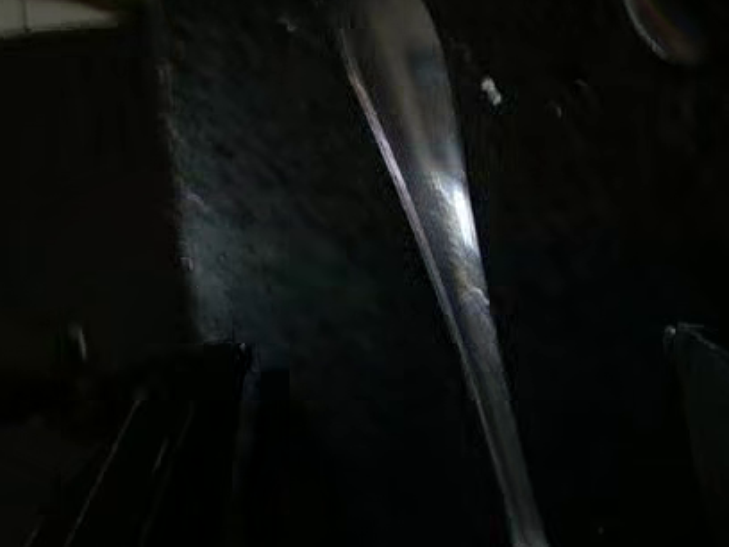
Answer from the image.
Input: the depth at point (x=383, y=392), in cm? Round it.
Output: 12 cm
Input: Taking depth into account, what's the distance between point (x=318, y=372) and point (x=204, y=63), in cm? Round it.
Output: 7 cm
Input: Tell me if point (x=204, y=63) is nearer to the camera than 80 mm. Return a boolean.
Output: false
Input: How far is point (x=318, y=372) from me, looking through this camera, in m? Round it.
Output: 0.14 m
